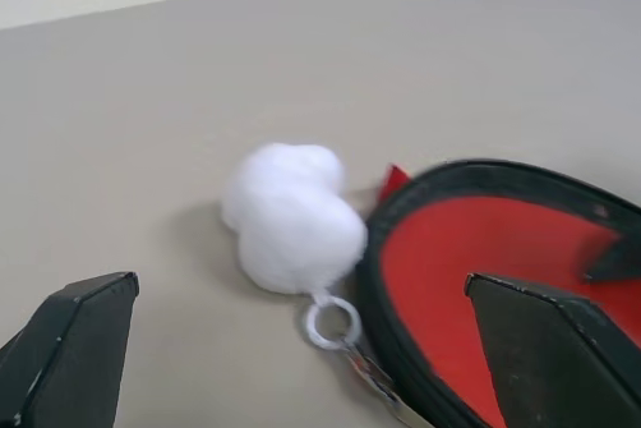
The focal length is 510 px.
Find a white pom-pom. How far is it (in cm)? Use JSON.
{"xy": [291, 217], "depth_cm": 19.2}
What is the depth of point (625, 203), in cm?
25.5
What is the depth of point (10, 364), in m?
0.07
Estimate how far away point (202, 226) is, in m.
0.22
